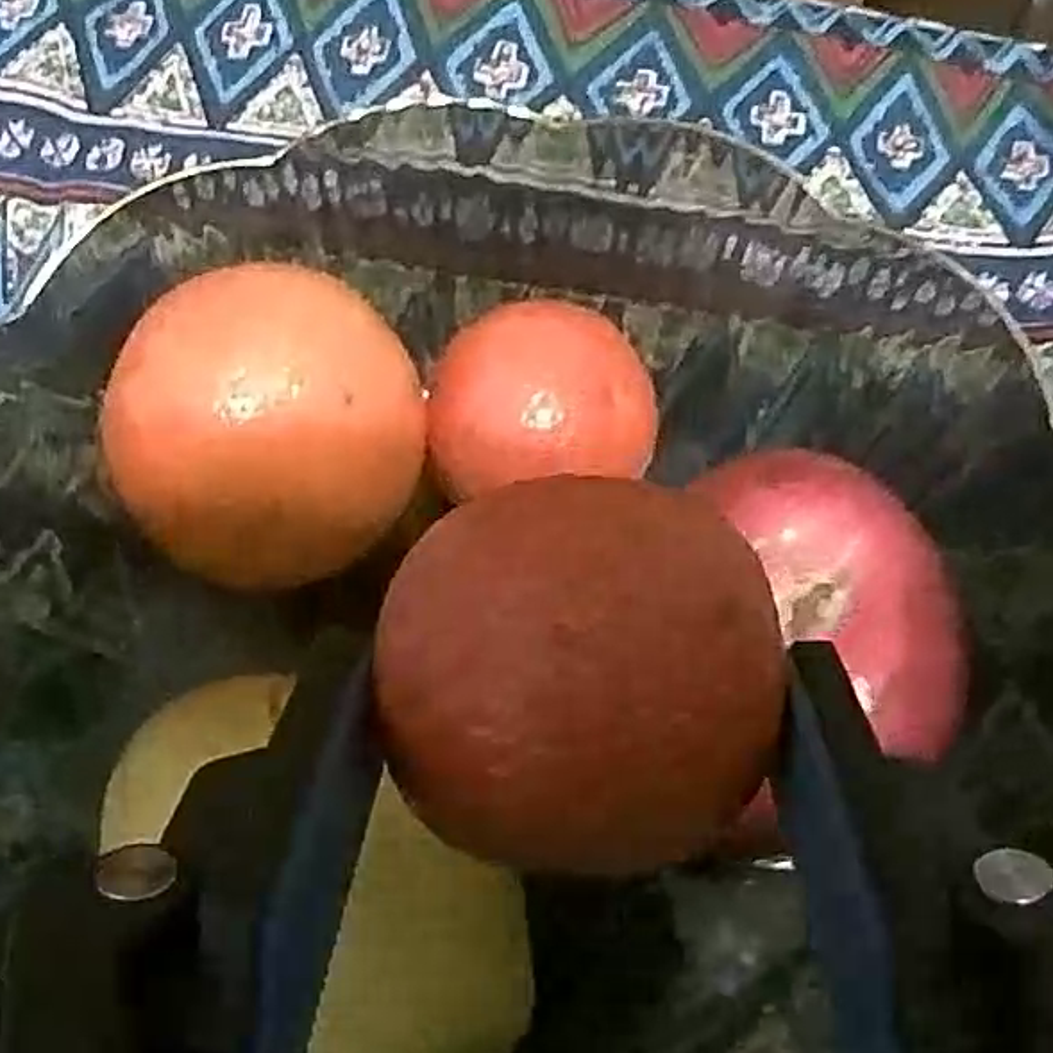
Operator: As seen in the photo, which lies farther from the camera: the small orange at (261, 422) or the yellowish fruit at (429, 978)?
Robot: small orange
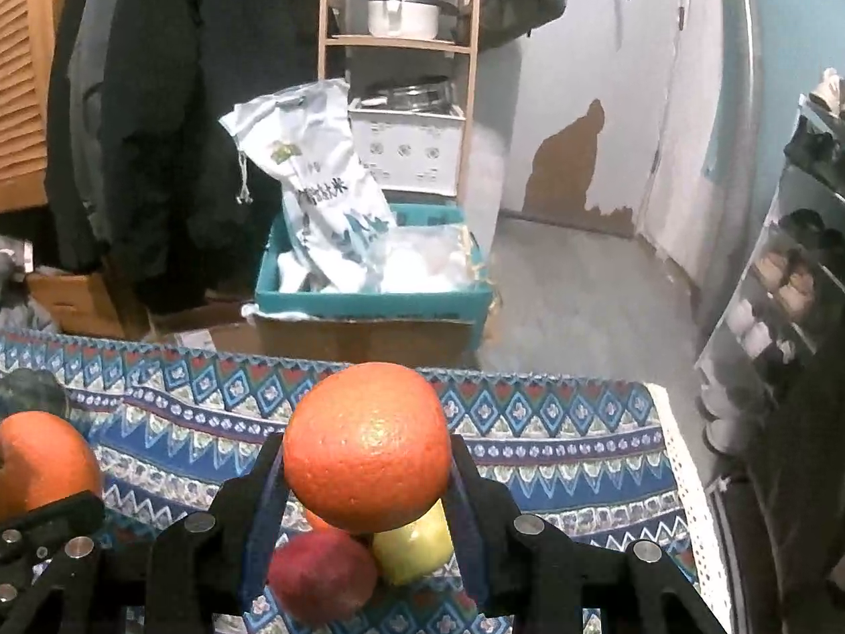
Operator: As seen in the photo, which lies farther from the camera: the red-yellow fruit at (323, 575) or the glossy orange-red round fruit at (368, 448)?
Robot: red-yellow fruit
